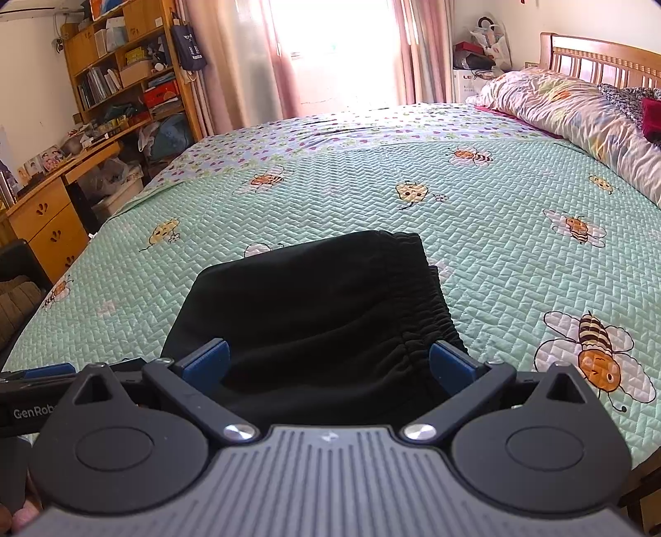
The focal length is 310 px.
[request] Tell me which of pixel (146, 113) and pixel (110, 141) sits nearer to the lens.
(A) pixel (110, 141)
(B) pixel (146, 113)
[reply] A
[request] Okay, pixel (197, 286) versus pixel (523, 319): which one's closer to the camera?
(A) pixel (523, 319)
(B) pixel (197, 286)
[reply] A
[request] What's the distance to pixel (560, 157) from the camera position?
(A) 40.0 inches
(B) 28.3 inches
[reply] B
[request] Depth to pixel (249, 192), please.
(A) 17.6 inches
(B) 29.4 inches
[reply] B
[request] Work out how far pixel (525, 200) is from the camera's viewpoint.
(A) 21.3 inches
(B) 90.1 inches
(C) 55.7 inches
(D) 34.4 inches
[reply] A
